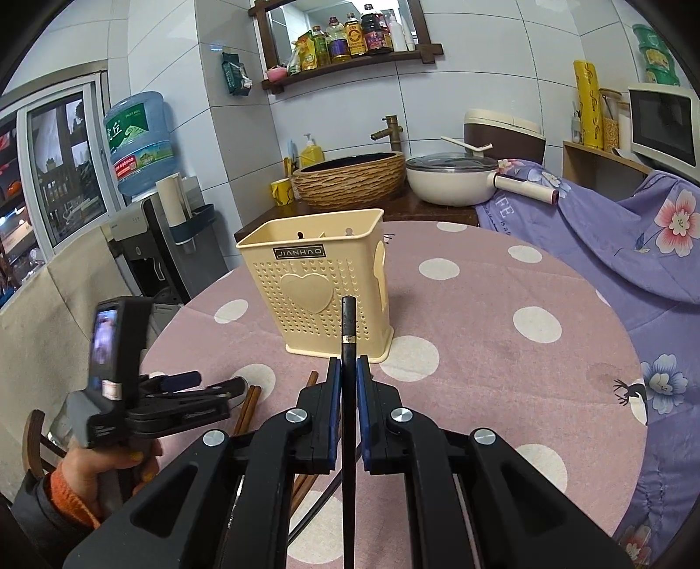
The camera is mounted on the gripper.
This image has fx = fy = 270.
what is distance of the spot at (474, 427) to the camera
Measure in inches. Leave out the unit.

8

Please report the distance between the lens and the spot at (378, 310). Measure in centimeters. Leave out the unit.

26

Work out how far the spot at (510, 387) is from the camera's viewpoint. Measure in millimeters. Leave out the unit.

226

